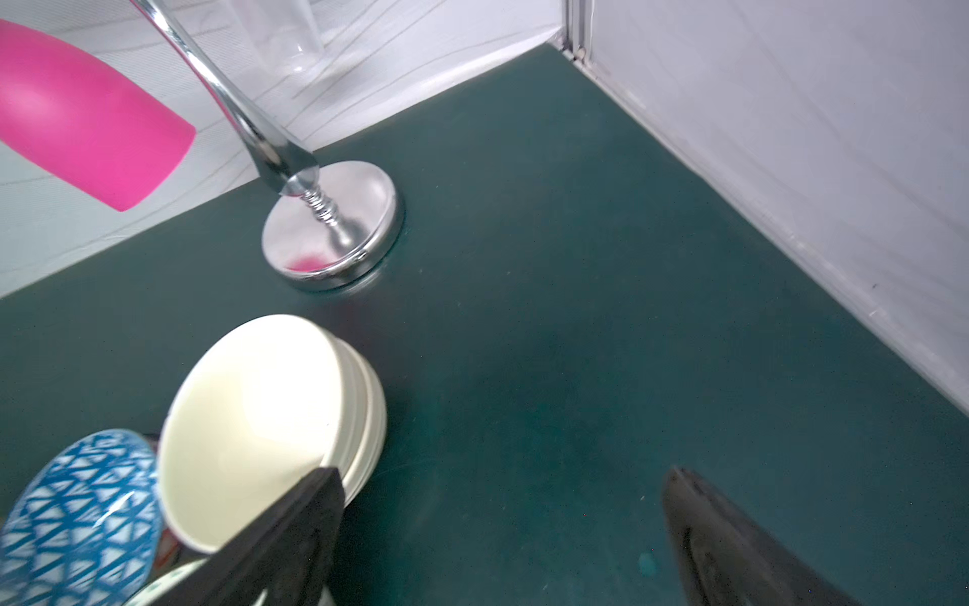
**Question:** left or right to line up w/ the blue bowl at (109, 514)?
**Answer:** Left.

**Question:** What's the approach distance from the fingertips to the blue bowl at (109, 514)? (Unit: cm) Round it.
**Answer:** ~6 cm.

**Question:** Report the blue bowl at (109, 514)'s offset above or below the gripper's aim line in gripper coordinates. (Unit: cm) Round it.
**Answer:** 11 cm down.

